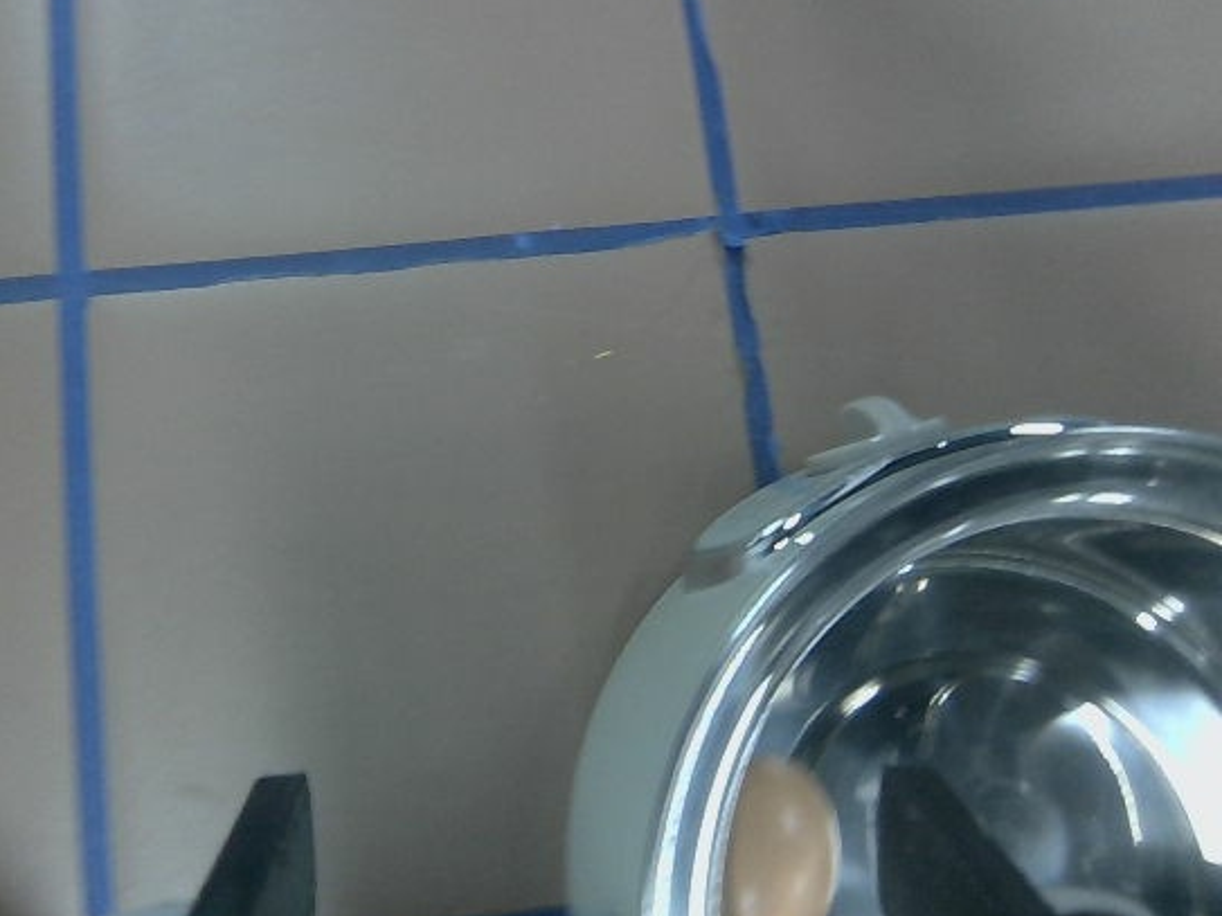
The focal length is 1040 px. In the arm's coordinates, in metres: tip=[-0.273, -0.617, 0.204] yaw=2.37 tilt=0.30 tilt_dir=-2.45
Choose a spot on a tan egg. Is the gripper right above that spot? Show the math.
Tan egg: pixel (784, 847)
Where the gripper would land: (526, 715)
Error right in the picture ≈ 0.070 m
Error up in the picture ≈ -0.033 m
Picture right, in the arm's axes = (cos(yaw), sin(yaw)) = (cos(2.37), sin(2.37)) = (-0.717, 0.697)
Picture up, in the arm's axes = (-sin(yaw), cos(yaw)) = (-0.697, -0.717)
Move = error right × picture right + error up × picture up = 0.070 × (-0.717, 0.697) + (-0.033) × (-0.697, -0.717) = (-0.027, 0.072) m
New position = tip + move = (-0.273, -0.617) + (-0.027, 0.072) = (-0.300, -0.545) m
Length of the move = √((-0.027)² + 0.072²) = 0.077 m
Lined up (within 0.02 m)? 0.077 ≥ 0.02, so no
